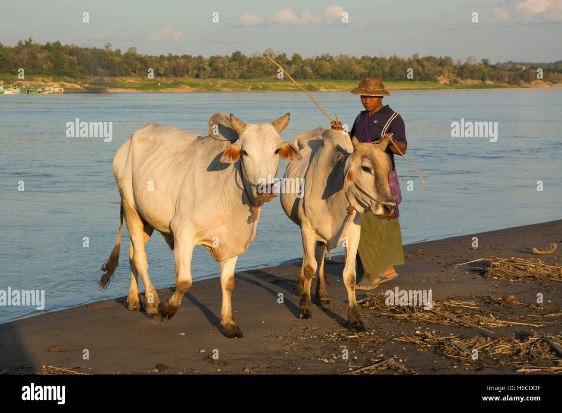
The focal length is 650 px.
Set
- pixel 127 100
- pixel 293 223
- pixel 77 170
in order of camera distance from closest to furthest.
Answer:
1. pixel 293 223
2. pixel 77 170
3. pixel 127 100

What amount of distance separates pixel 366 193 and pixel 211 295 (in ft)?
8.30

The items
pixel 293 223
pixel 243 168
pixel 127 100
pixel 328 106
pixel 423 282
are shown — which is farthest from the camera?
pixel 127 100

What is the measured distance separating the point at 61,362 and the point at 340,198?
2685mm

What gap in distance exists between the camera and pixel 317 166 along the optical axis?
6156 millimetres

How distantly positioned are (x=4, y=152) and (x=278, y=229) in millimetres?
14120

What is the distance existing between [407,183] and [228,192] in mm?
11221

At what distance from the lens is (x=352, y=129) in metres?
7.21

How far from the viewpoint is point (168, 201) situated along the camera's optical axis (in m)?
5.79

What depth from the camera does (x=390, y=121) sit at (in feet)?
21.9

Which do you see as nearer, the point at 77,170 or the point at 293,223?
the point at 293,223

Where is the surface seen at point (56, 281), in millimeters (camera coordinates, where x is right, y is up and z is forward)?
(-2776, -924, 8094)

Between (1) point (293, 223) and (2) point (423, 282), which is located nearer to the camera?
(2) point (423, 282)

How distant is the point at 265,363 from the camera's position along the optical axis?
491 cm

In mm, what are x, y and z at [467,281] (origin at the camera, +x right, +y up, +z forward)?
(2140, -859, 7480)

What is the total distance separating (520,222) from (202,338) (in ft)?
28.7

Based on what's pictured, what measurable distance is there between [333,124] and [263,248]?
3.84 metres

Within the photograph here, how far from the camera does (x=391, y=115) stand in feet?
21.9

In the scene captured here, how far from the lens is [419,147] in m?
25.6

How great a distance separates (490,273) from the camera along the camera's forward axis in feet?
24.9

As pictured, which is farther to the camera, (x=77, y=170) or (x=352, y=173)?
(x=77, y=170)

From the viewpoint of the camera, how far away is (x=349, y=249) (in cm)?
602

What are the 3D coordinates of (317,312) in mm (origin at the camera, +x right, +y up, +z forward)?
(357, -1043, 6395)
